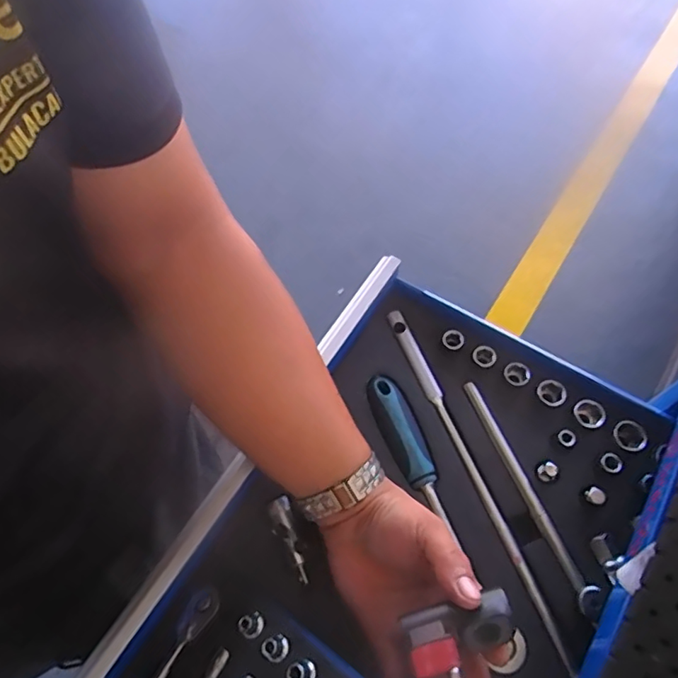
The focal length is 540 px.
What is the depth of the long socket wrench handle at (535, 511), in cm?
43.4
